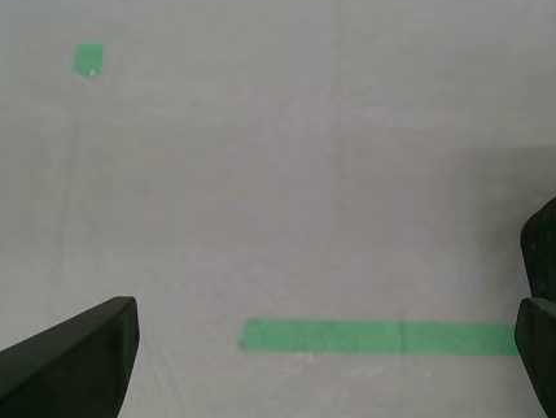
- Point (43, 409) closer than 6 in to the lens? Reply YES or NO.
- YES
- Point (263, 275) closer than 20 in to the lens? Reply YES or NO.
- YES
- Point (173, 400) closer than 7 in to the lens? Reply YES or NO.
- NO
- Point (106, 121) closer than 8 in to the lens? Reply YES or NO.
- NO
